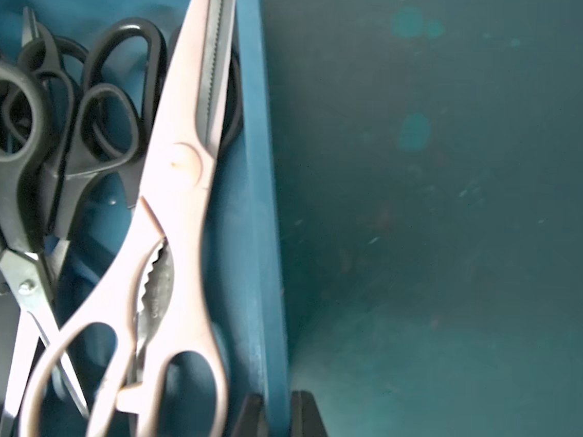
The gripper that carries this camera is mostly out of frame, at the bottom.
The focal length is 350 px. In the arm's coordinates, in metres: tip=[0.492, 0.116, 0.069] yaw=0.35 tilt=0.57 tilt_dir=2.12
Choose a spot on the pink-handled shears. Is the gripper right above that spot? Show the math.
Pink-handled shears: pixel (174, 160)
Where the gripper would land: (275, 426)
Offset right in the image ≈ -0.037 m
Offset up in the image ≈ 0.074 m
Image right, in the arm's axes = (cos(yaw), sin(yaw)) = (cos(0.35), sin(0.35)) = (0.939, 0.343)
Image up, in the arm's axes = (-sin(yaw), cos(yaw)) = (-0.343, 0.939)
Move = offset right × image right + offset up × image up = -0.037 × (0.939, 0.343) + 0.074 × (-0.343, 0.939) = (-0.060, 0.057) m
Goal = tip + move = (0.492, 0.116) + (-0.060, 0.057) = (0.432, 0.173) m
Distance to move = √((-0.060)² + 0.057²) = 0.083 m
Lined up (within 0.02 m)? 0.083 ≥ 0.02, so no
